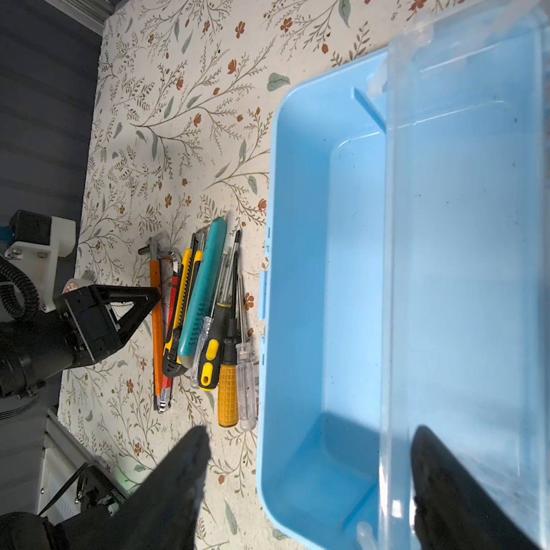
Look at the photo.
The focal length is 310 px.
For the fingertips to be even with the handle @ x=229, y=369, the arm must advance 16.8 centimeters.
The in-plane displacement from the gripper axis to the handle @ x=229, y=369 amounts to 7.6 centimeters to the left and 13.2 centimeters down.
